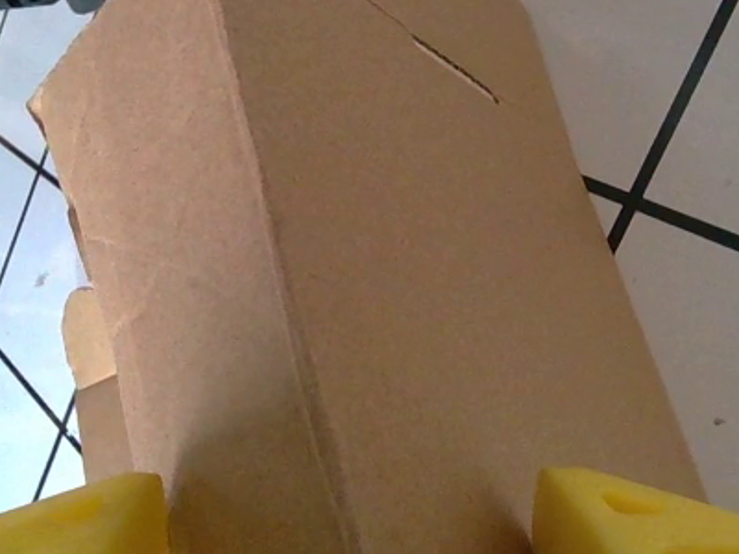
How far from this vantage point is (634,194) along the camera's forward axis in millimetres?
207

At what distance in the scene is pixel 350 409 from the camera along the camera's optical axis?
0.246 ft

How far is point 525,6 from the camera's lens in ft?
0.757

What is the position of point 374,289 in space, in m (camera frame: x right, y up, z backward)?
(0.000, -0.001, -0.087)

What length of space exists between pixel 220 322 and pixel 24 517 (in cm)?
2.9

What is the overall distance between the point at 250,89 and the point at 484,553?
59 mm

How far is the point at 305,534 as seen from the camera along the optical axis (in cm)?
7.1

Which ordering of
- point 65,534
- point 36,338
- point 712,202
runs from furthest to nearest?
point 36,338 → point 712,202 → point 65,534

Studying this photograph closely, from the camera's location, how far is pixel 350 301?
0.082 meters

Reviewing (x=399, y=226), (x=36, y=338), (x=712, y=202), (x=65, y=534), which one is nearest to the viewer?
(x=65, y=534)

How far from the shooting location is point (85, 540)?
2.85 inches

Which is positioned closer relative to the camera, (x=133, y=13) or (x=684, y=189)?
(x=133, y=13)

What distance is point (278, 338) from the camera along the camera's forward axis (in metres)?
0.074

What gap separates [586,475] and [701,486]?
0.116m

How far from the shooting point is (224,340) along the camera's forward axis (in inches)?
3.10

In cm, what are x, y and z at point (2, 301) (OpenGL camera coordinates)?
(-20.5, -1.4, -39.7)

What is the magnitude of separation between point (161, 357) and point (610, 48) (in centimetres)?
17.7

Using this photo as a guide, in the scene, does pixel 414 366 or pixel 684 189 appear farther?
pixel 684 189

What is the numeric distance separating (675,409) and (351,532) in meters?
0.151

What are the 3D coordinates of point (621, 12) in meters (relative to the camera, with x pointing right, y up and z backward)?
(0.074, 0.078, -0.213)

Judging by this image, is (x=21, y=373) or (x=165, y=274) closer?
(x=165, y=274)

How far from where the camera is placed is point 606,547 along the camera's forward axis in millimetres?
73
